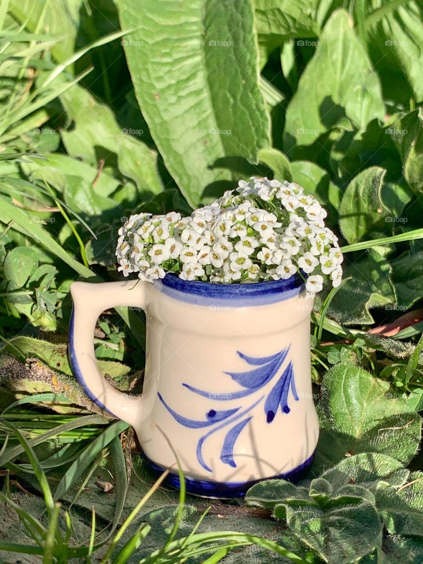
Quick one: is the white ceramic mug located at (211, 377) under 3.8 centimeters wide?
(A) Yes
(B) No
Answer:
(B)
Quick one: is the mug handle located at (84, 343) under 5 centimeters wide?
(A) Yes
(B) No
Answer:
(A)
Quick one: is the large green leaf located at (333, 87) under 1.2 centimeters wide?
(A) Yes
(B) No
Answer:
(B)
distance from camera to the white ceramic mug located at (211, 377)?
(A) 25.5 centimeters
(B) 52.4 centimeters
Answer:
(A)
